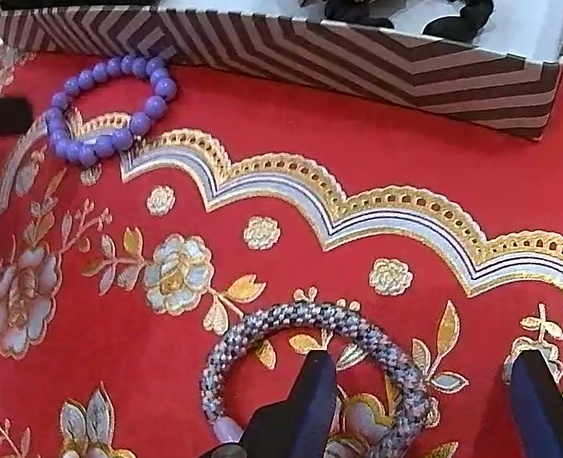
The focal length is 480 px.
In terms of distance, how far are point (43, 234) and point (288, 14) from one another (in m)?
0.14

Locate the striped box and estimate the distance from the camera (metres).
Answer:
(286, 45), 0.153 metres

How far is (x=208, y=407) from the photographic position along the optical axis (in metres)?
0.13

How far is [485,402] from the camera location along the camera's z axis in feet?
0.37

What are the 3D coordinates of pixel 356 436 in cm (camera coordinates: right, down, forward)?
(1.8, 5.7, 12.2)

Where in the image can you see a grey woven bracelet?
(395, 361)

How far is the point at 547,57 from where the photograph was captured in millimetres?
148

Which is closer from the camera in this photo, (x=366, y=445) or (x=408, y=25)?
(x=366, y=445)

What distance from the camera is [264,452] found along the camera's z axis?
82 mm

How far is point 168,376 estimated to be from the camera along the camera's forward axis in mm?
147

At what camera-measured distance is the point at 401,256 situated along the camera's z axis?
13.8 cm

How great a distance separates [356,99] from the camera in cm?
16.7

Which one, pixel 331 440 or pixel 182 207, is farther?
pixel 182 207

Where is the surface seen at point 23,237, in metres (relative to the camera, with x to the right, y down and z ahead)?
(-0.120, 0.003, 0.197)

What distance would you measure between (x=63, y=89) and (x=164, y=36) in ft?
0.28

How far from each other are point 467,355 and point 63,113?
8.34 inches

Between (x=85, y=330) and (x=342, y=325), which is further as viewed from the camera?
(x=85, y=330)

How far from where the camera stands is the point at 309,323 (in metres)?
0.14

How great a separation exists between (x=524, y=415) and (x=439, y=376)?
3.1 centimetres
